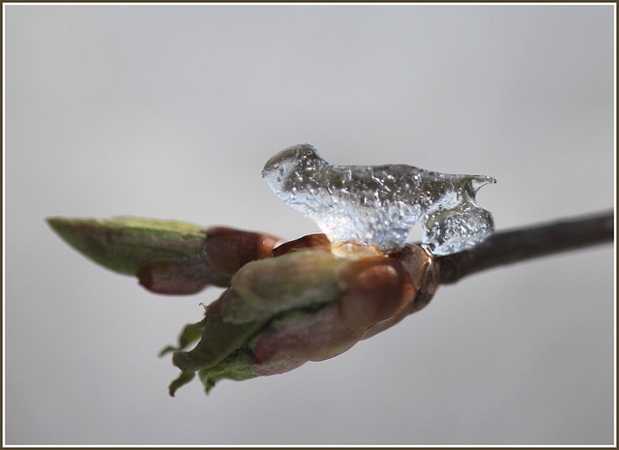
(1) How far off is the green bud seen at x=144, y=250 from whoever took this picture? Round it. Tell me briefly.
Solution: It's about 7 centimetres away.
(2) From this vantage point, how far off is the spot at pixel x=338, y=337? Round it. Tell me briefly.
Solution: Roughly 6 centimetres.
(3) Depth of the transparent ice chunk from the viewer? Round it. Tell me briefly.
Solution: Somewhere near 6 centimetres.
